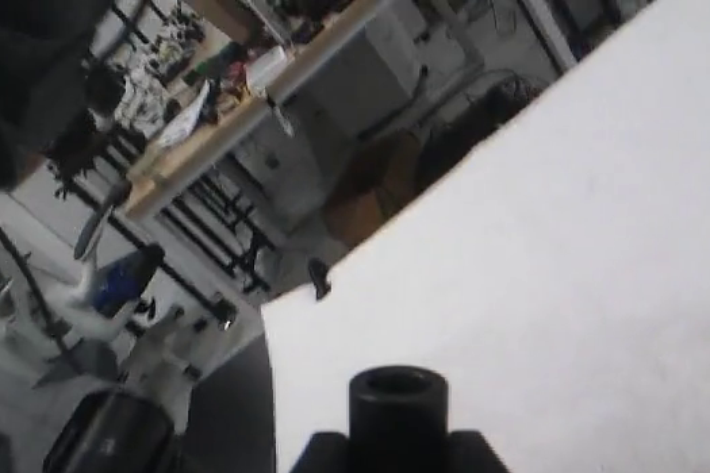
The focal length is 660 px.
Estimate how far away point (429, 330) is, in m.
0.578
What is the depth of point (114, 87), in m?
2.440
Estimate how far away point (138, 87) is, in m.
2.237
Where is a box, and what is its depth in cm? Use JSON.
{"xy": [375, 188], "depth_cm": 204.4}
